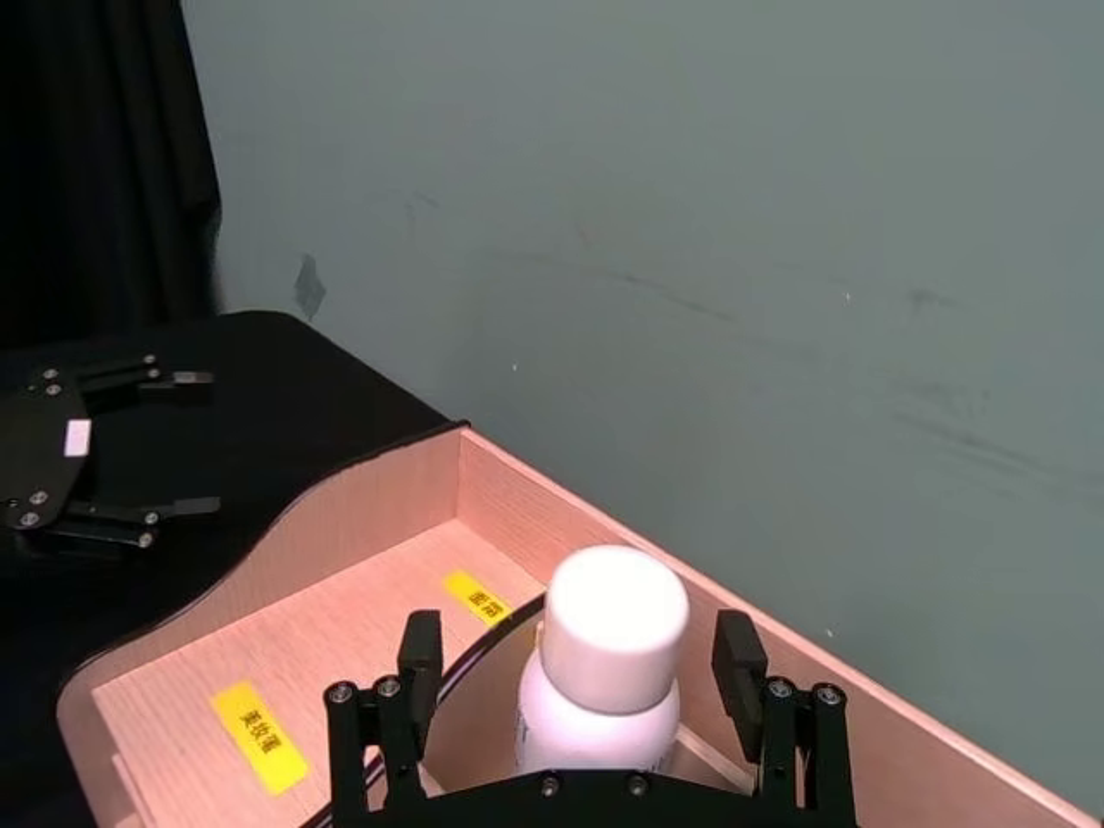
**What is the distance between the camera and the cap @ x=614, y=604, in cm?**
16.3

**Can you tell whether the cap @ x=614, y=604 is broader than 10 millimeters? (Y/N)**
Y

